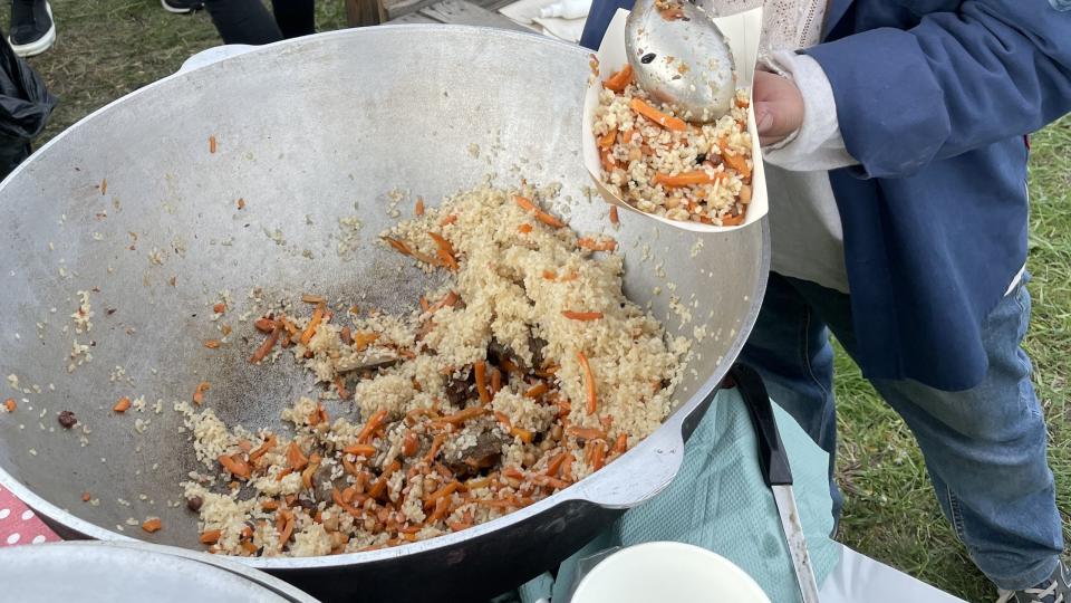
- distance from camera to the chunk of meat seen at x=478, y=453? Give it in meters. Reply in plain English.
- I'd estimate 0.996 meters.
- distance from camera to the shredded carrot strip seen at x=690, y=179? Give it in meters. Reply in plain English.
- I'd estimate 0.884 meters.
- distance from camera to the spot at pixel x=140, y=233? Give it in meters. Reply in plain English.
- I'd estimate 1.081 meters.
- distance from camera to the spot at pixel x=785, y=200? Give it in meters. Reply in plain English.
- I'd estimate 1.127 meters.
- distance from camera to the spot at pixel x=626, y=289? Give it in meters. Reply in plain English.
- I'd estimate 1.132 meters.
